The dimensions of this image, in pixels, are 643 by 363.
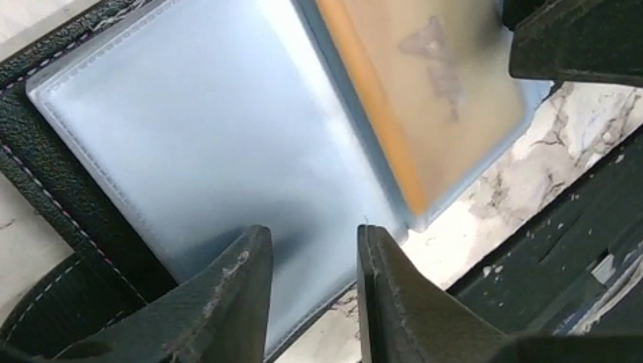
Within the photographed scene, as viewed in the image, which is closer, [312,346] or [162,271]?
[162,271]

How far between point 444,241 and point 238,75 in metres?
0.101

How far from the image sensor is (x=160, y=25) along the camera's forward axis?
4.88 inches

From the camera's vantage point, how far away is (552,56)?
14.8cm

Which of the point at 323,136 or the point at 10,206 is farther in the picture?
the point at 323,136

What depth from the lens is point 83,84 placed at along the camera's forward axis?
0.118 m

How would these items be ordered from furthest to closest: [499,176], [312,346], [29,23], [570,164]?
[570,164]
[499,176]
[312,346]
[29,23]

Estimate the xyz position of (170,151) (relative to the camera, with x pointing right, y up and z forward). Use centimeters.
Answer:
(-3.3, 0.7, 13.2)

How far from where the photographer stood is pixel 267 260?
141 millimetres

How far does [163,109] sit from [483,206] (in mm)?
125

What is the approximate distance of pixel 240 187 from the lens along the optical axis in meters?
0.145

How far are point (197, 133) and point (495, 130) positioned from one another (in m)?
0.100

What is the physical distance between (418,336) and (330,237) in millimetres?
89

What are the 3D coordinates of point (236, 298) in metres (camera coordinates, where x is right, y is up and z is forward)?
(-0.014, -0.019, 0.099)

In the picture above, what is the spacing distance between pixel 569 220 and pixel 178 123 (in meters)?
0.181

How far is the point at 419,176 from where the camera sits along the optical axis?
0.174 m

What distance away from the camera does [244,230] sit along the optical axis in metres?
0.147

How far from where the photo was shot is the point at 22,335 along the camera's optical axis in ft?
0.413

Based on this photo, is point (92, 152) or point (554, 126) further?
point (554, 126)

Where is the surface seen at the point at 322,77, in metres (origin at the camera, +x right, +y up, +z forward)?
(0.000, 0.027, 0.150)

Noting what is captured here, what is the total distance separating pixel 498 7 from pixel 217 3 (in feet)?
0.296

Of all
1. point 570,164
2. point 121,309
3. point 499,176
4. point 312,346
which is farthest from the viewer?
point 570,164

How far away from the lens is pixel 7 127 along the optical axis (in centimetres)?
11.4
